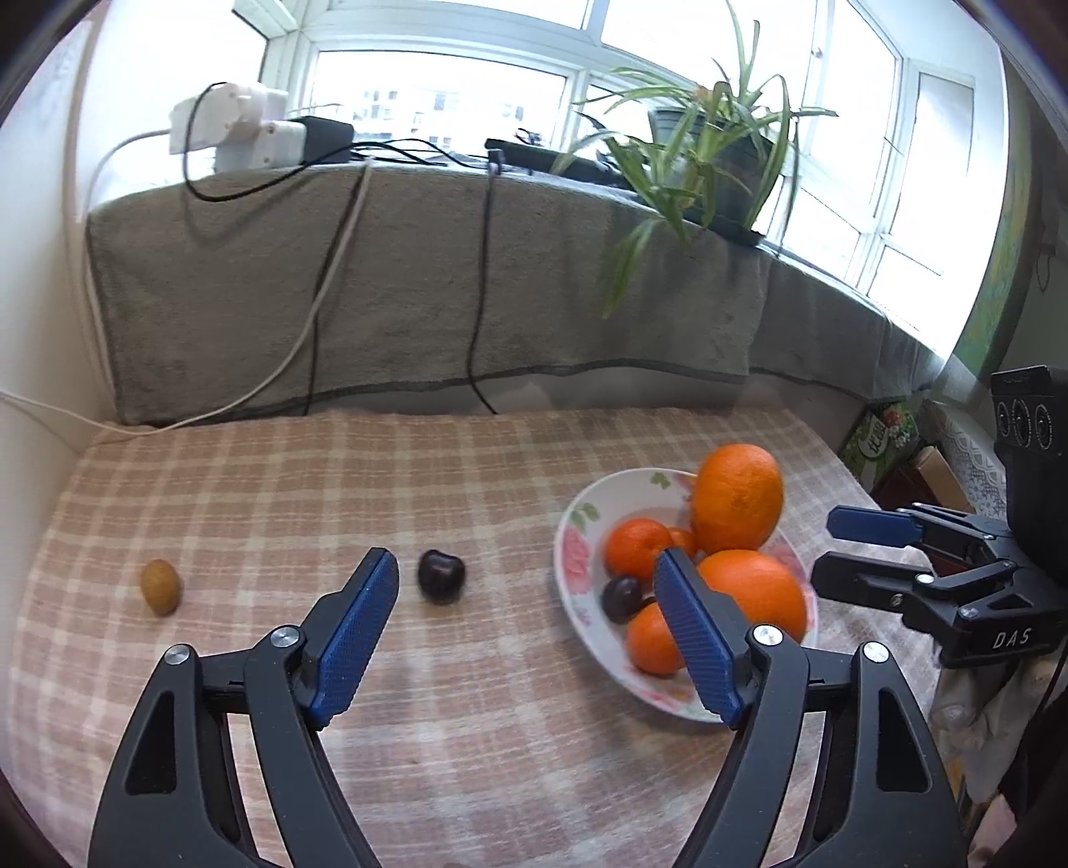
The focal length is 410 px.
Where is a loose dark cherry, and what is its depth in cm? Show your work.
Pixel: (441, 576)
Opposite edges: (416, 570), (464, 585)
Size in the image = sqrt((464 - 416)^2 + (585 - 570)^2) = 50 px
Physical size: about 2.6 cm
Distance from the camera = focal length * physical size / size in the image = 410 * 2.6 / 50 = 21.3 cm
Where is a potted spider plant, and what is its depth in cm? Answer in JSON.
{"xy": [708, 154], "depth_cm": 19.7}
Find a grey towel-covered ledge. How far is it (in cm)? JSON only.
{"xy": [414, 294], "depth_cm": 29.2}
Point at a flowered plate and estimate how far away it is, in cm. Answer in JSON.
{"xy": [578, 528], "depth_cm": 23.5}
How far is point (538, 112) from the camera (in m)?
0.820
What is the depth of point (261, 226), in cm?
21.4
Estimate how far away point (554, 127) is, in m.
0.844
